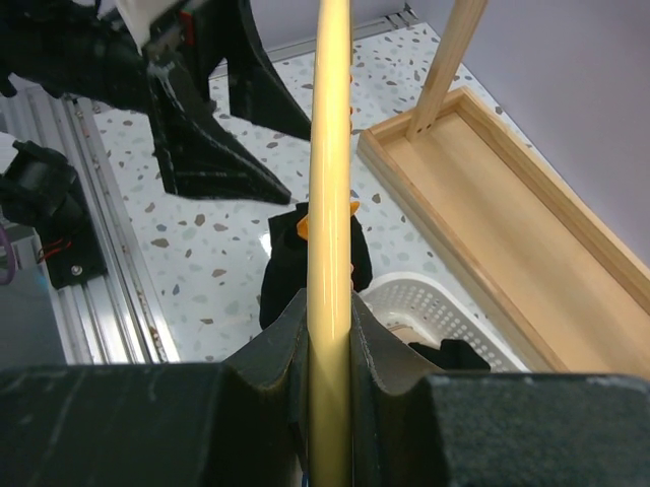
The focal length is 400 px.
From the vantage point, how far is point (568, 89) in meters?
0.648

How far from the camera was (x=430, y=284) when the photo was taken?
0.509 metres

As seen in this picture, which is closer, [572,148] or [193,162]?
[193,162]

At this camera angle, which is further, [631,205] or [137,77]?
[631,205]

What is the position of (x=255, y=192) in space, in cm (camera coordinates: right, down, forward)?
(-5.5, -4.1, 28.2)

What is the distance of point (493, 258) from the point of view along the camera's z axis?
62.6 cm

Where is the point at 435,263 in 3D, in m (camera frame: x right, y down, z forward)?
(0.158, 0.021, 0.619)

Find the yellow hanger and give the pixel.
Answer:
[330, 152]

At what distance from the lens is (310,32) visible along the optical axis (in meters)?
0.854

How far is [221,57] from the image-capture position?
29.4 centimetres

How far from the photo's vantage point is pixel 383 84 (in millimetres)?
774

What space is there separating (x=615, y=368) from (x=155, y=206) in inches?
28.47

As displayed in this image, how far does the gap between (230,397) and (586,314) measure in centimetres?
69.0

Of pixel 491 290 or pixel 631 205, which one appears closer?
pixel 491 290

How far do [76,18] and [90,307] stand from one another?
405mm

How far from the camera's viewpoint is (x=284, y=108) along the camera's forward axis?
319mm

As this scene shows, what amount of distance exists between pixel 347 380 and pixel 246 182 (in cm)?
20.2

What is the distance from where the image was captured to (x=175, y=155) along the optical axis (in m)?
0.255
